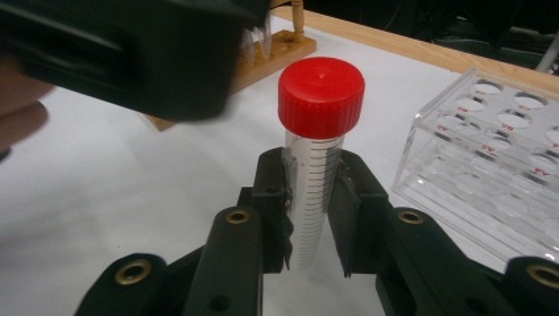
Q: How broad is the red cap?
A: The physical width of the red cap comes out to 1.6 cm.
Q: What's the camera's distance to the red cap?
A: From the viewpoint of this photo, the red cap is 5.6 cm away.
